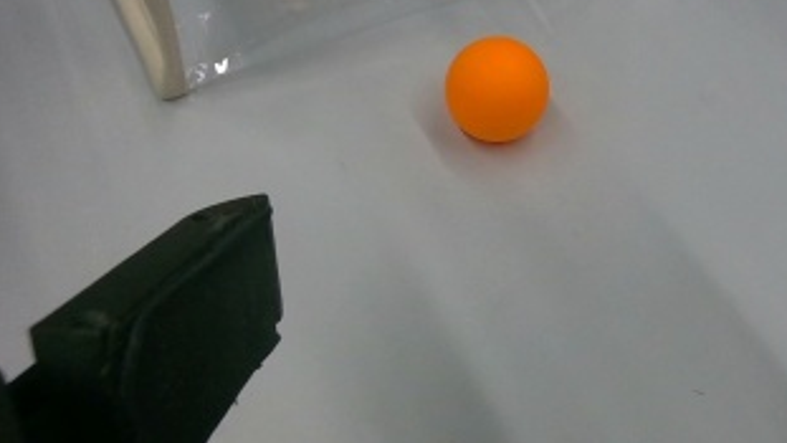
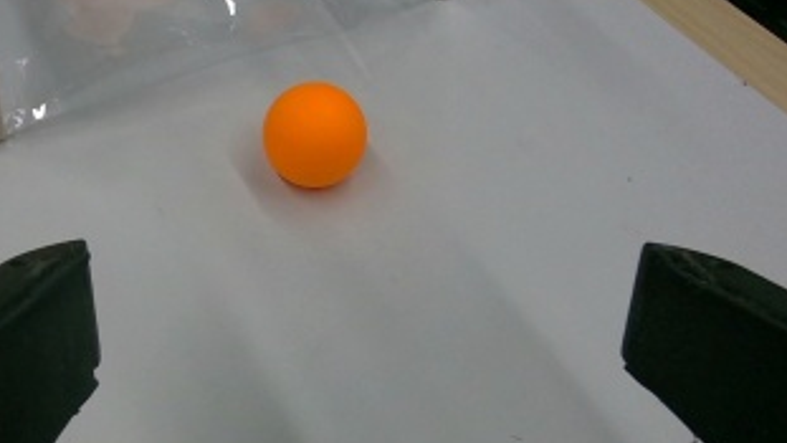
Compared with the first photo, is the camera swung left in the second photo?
no
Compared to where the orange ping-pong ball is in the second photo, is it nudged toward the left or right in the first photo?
right
